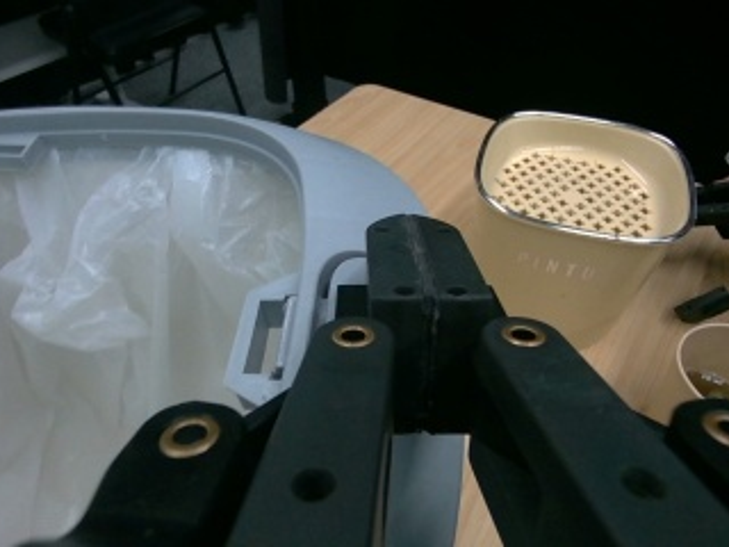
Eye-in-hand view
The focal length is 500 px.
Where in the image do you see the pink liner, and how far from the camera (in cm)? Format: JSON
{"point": null, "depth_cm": null}

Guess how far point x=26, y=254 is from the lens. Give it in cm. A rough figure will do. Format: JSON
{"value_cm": 18}

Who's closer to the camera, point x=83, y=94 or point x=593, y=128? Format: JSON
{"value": "point x=593, y=128"}

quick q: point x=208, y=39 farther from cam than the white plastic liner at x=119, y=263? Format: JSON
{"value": true}

